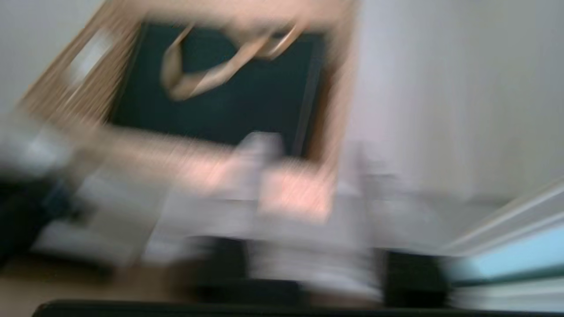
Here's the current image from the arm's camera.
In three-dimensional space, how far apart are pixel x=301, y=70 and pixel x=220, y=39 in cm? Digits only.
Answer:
15.2
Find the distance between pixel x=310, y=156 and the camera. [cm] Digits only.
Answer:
37.7
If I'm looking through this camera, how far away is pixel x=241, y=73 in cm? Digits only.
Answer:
43.3
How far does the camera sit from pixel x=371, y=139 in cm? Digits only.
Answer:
40.2
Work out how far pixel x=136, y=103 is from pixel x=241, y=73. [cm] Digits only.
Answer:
17.6
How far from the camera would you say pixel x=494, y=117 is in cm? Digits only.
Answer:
38.3
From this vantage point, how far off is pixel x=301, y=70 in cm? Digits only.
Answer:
41.2
